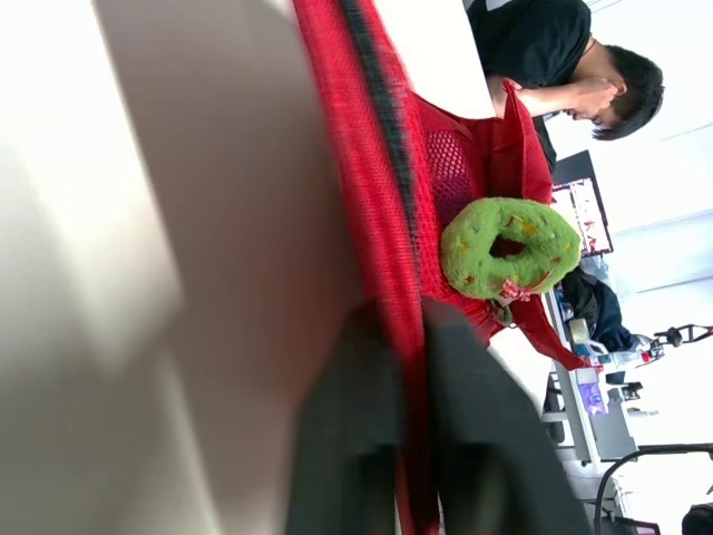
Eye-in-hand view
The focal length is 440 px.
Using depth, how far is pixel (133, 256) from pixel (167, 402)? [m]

0.030 m

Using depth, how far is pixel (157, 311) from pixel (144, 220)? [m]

0.020 m

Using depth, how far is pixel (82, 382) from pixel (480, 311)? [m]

0.203 m

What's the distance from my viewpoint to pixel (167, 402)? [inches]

3.4 in

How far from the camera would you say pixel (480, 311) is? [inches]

9.6 in

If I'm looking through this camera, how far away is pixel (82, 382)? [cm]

7.7 cm

